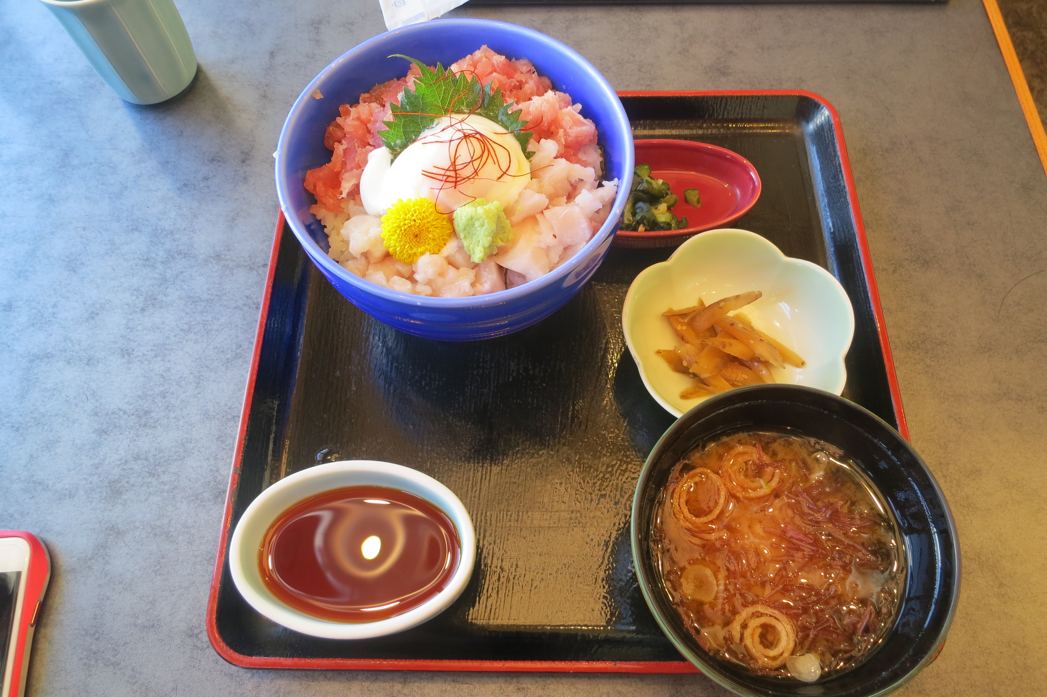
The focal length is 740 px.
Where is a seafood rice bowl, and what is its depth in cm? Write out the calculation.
Pixel: (456, 177)
Endpoints: (277, 183), (631, 168)
Apparent span = sqrt((631 - 277)**2 + (183 - 168)**2) = 354 px
Actual span ~ 14.0 cm
Distance = focal length * actual span / apparent span = 740 * 14.0 / 354 = 29.3 cm
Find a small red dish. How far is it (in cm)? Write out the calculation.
Pixel: (702, 175)
Endpoints: (615, 236), (752, 166)
Apparent span = sqrt((752 - 615)**2 + (236 - 166)**2) = 154 px
Actual span ~ 7.6 cm
Distance = focal length * actual span / apparent span = 740 * 7.6 / 154 = 36.5 cm
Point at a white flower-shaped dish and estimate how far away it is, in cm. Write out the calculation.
Pixel: (775, 313)
Endpoints: (626, 305), (852, 315)
Apparent span = sqrt((852 - 626)**2 + (315 - 305)**2) = 226 px
Actual span ~ 10.2 cm
Distance = focal length * actual span / apparent span = 740 * 10.2 / 226 = 33.4 cm
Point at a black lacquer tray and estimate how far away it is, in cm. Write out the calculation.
Pixel: (527, 417)
Endpoints: (218, 647), (851, 181)
Apparent span = sqrt((851 - 218)**2 + (647 - 181)**2) = 786 px
Actual span ~ 33.9 cm
Distance = focal length * actual span / apparent span = 740 * 33.9 / 786 = 31.9 cm
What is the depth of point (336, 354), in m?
0.331
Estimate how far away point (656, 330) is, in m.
0.332
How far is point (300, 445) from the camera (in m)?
0.317
